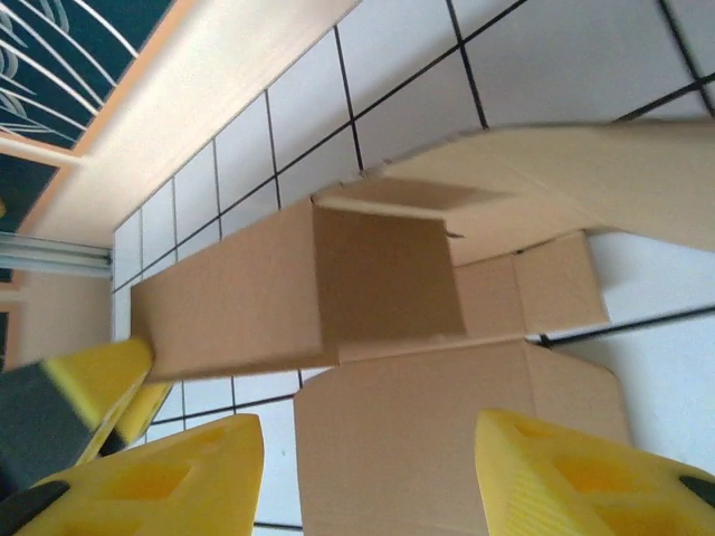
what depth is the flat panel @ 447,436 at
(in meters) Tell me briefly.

The depth of the flat panel @ 447,436 is 0.267 m.

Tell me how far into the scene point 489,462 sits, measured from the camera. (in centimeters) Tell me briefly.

The camera sees point 489,462 at a depth of 8.4 cm.

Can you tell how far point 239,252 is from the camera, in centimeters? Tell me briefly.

Looking through the camera, point 239,252 is about 16.6 cm away.

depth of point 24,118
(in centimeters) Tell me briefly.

Measured from the camera, point 24,118 is 43.2 cm away.

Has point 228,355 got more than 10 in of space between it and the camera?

Nope.

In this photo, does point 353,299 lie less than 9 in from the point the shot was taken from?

Yep.

